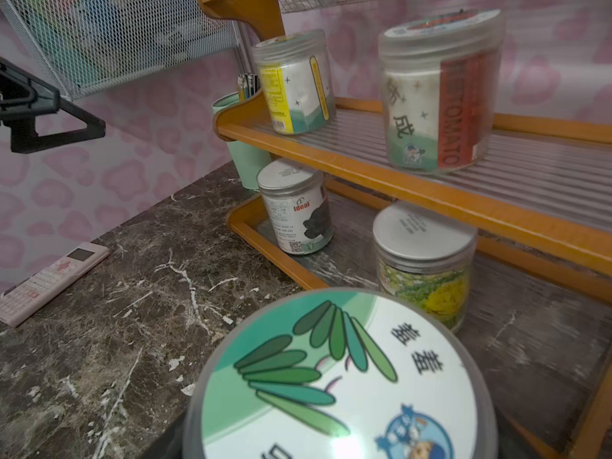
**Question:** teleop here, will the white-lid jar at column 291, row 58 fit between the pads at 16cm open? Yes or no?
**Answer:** Yes

